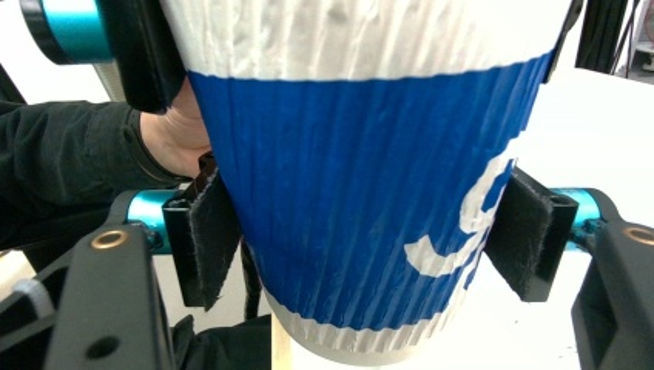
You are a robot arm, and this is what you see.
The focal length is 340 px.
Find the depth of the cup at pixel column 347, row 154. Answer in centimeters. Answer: 6.3 centimeters
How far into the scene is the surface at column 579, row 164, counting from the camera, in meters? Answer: 0.341 meters
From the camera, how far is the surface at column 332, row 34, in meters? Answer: 0.046 meters
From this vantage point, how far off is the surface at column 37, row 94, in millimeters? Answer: 1873 millimeters
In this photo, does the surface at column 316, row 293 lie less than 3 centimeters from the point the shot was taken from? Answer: no
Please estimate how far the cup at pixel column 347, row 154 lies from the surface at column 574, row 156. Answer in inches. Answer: 15.3 inches
